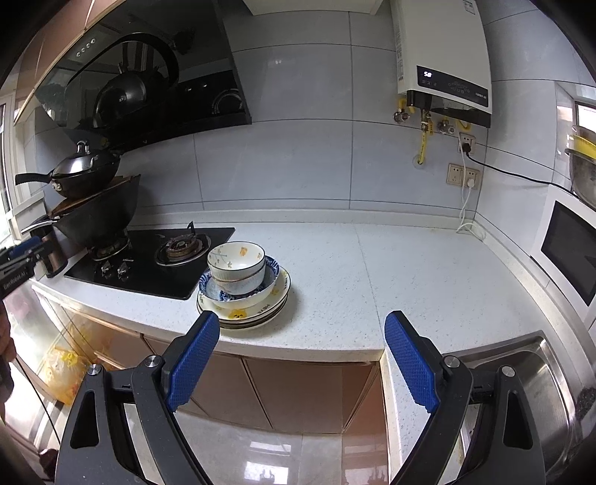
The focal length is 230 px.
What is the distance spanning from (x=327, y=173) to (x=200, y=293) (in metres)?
0.566

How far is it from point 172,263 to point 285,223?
0.426 m

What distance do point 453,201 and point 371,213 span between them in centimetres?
36.1

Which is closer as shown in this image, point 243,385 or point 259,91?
point 243,385

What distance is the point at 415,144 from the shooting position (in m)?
0.667

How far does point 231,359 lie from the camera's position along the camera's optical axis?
0.440 m

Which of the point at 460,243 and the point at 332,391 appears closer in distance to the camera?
the point at 332,391

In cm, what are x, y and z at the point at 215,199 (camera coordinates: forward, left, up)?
(82.9, 32.3, 20.1)

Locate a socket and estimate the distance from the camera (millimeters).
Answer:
[458,174], 690 millimeters

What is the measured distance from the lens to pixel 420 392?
2.54 inches

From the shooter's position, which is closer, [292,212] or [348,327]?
[348,327]

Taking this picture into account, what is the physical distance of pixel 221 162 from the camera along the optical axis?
75.5 centimetres

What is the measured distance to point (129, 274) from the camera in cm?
55.8

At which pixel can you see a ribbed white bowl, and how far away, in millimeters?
(237, 261), 477 millimeters

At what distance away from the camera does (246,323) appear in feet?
1.249

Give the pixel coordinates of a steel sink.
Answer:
(536,377)

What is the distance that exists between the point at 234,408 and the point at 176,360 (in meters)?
0.776

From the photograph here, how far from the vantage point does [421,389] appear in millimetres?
65

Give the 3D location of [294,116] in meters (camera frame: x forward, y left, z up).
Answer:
(0.663, 0.013, 0.441)

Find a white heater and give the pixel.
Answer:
(443, 56)

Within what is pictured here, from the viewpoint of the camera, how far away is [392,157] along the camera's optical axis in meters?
0.703
